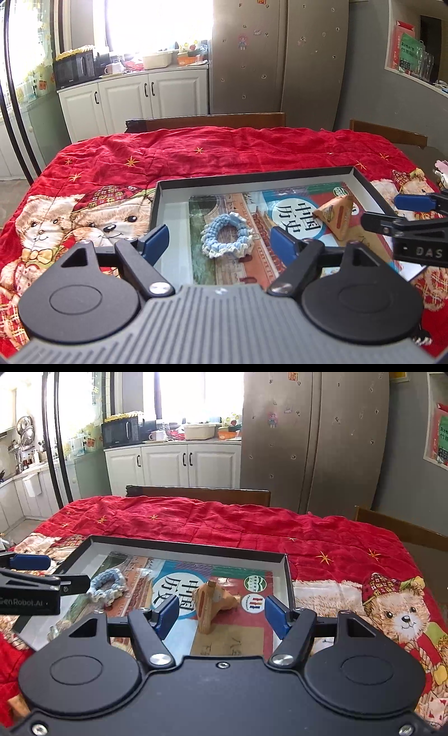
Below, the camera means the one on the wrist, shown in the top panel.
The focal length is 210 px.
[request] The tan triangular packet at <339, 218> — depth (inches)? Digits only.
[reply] 9.0
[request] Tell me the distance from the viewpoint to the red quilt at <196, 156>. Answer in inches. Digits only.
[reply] 15.1
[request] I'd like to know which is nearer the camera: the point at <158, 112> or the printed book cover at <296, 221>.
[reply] printed book cover at <296, 221>
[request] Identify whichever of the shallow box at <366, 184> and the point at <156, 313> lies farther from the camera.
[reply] shallow box at <366, 184>
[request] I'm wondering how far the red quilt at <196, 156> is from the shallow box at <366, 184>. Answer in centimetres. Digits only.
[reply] 30.6
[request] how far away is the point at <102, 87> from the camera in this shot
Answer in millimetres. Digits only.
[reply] 1380
